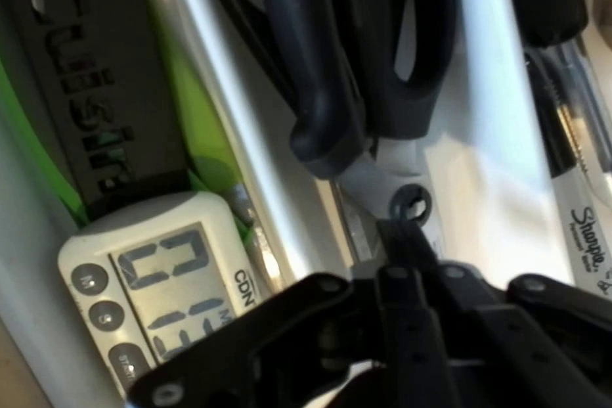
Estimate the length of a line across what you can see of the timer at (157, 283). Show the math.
Real span ≈ 6.2 cm
Endpoints: (84, 320), (241, 243)
Apparent span = √((241 − 84)² + (320 − 243)²) = 175 px
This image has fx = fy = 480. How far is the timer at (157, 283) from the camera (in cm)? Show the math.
Depth = focal length × real span ÷ apparent span = 480 × 6.2 ÷ 175 = 17.0 cm
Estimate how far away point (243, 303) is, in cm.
18.6
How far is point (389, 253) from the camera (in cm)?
14.1
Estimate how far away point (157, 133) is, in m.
0.18
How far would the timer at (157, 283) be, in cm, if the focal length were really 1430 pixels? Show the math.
Depth = focal length × real span ÷ apparent span = 1430 × 6.2 ÷ 175 = 50.7 cm
